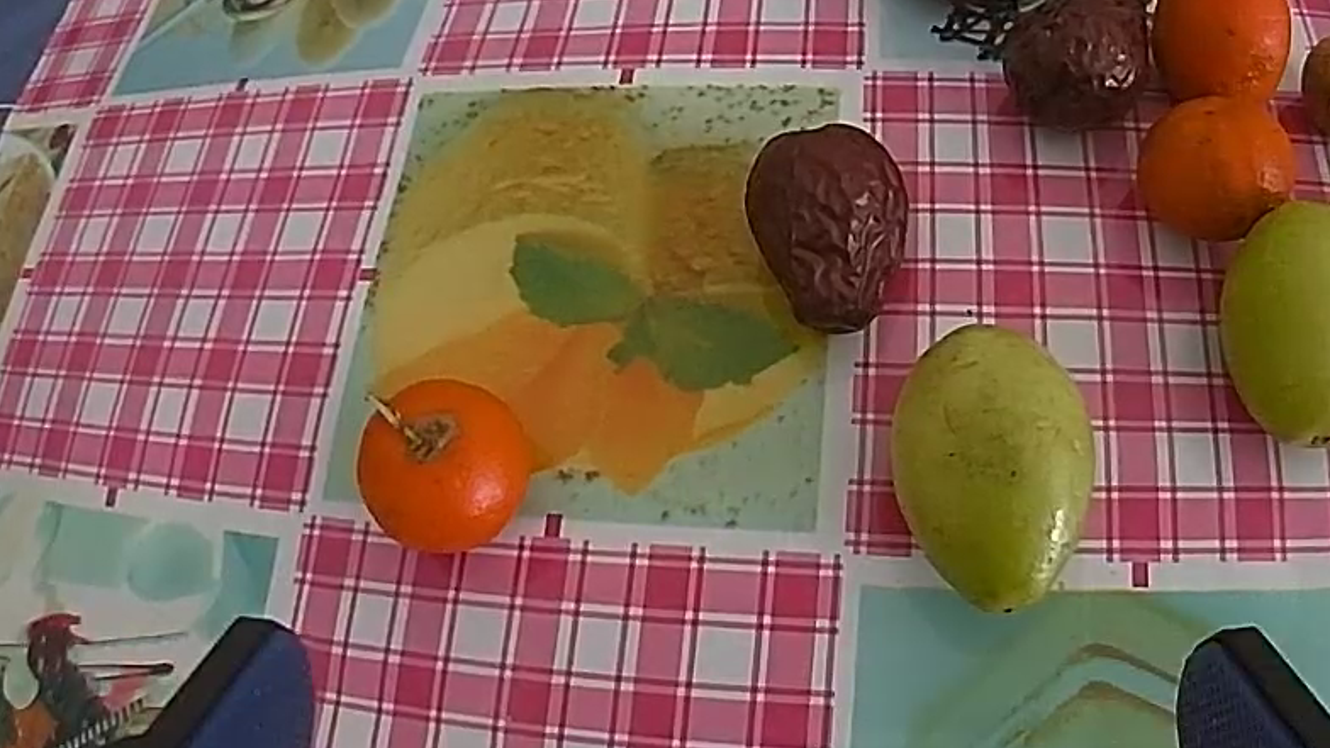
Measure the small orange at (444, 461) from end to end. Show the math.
Actual size ≈ 3.4 cm
Opposite edges: (444, 379), (444, 552)
Size in the image = 552 − 379 = 173 px
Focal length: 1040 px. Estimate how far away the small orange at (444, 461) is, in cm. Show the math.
Depth = focal length × actual size / size in the image = 1040 × 3.4 / 173 = 20.4 cm
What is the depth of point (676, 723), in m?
0.191
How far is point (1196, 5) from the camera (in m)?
0.215
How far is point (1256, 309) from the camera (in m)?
0.187
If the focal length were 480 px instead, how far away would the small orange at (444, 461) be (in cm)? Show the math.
Depth = focal length × actual size / size in the image = 480 × 3.4 / 173 = 9.4 cm
